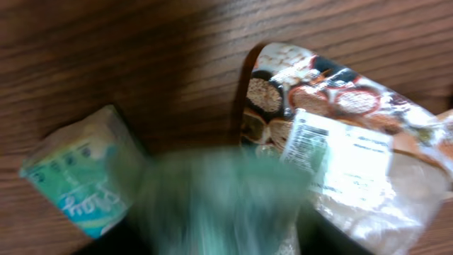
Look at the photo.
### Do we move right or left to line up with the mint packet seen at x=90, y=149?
Left.

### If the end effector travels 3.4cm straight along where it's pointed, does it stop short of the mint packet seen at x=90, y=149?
No.

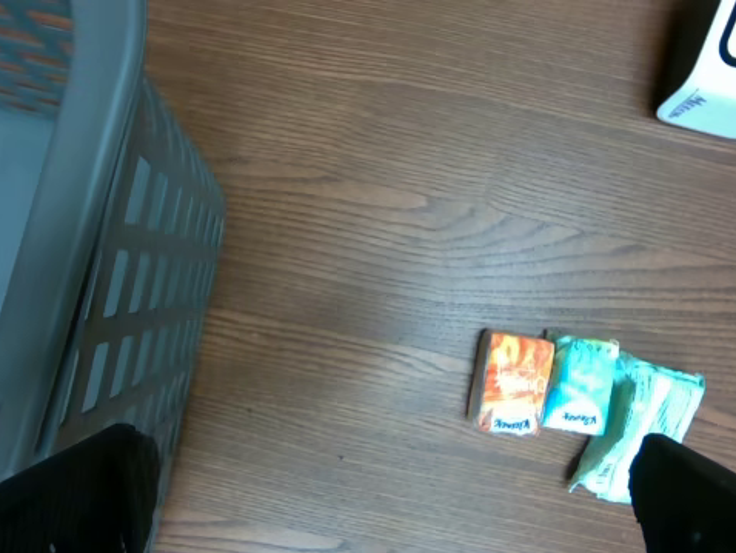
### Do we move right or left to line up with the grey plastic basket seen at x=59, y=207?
Left.

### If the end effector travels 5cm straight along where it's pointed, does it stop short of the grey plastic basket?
No.

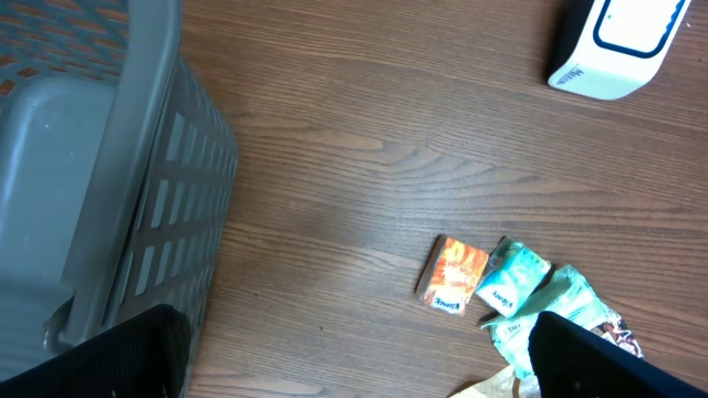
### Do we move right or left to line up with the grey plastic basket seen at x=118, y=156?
Left.

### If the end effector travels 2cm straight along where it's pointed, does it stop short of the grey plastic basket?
Yes.

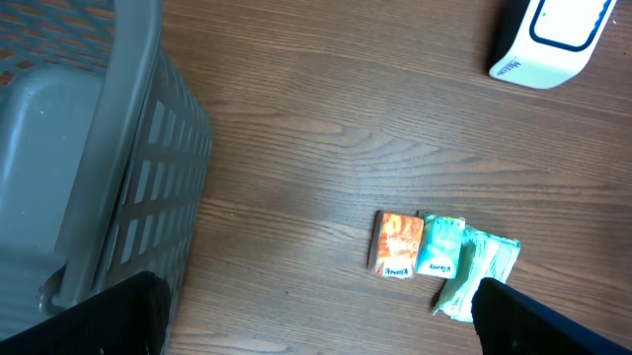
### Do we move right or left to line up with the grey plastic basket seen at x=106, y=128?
Left.

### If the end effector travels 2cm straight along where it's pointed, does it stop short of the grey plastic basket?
Yes.

